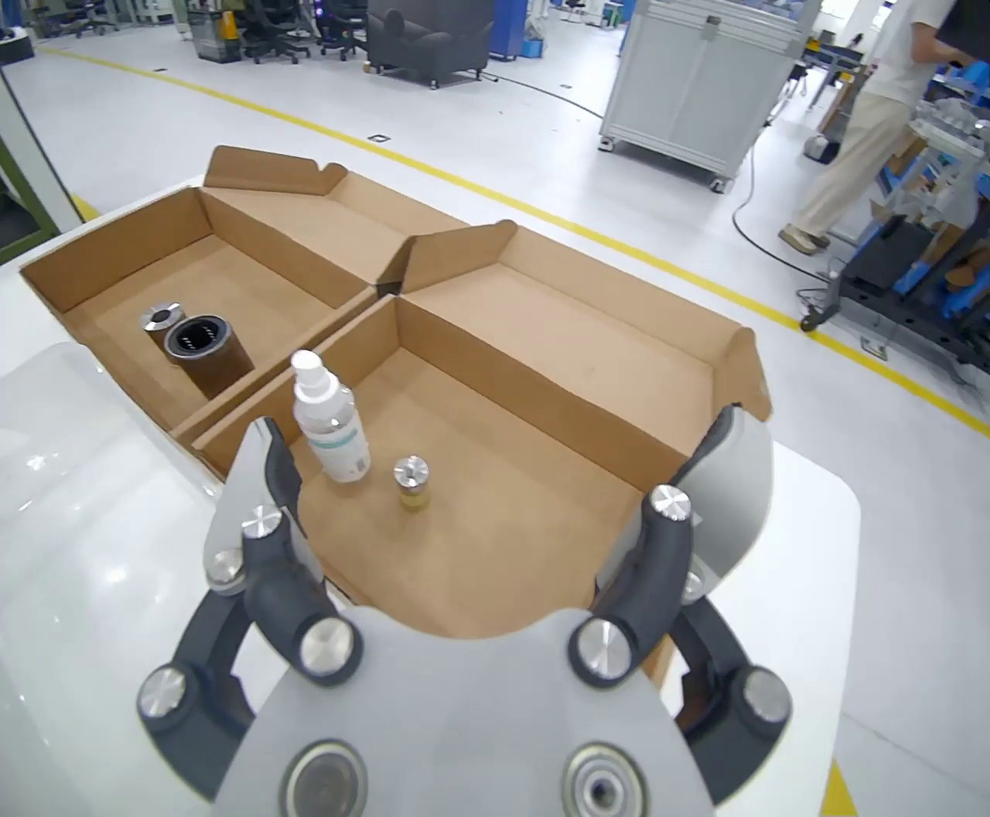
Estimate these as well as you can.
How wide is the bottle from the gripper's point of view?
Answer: 1.5 inches.
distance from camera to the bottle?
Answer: 9.6 inches.
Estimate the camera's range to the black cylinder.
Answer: 11.7 inches.
